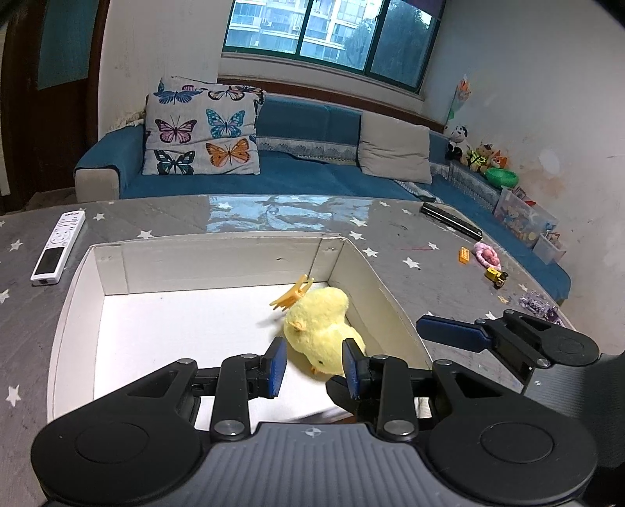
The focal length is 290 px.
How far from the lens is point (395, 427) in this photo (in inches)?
2.33

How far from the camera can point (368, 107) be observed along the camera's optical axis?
205.2cm

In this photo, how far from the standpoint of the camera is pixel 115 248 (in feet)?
0.742

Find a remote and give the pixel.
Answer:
[59,246]

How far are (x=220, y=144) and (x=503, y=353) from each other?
1487 millimetres

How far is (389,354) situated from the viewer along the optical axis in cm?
26.0

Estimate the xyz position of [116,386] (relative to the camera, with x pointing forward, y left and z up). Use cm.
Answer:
(19.2, 16.9, -9.5)

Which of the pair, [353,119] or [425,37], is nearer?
[353,119]

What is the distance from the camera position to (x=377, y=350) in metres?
0.277

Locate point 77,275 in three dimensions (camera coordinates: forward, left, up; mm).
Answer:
(186, 202, -1)

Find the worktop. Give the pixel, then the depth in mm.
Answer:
(195, 218), 416 mm

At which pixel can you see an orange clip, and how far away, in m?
(291, 295), 0.268 m

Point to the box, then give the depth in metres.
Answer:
(391, 308), 0.261 metres

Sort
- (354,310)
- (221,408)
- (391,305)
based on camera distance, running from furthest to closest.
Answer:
(354,310) → (391,305) → (221,408)

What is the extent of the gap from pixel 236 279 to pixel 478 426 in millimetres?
287

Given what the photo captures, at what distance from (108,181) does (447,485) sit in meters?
1.205

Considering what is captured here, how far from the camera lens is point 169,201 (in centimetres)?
44.0

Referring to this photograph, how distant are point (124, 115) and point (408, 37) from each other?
103.58 inches

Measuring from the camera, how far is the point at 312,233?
31.9 centimetres

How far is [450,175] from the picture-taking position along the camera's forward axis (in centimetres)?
213.2

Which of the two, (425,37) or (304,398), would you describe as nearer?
(304,398)
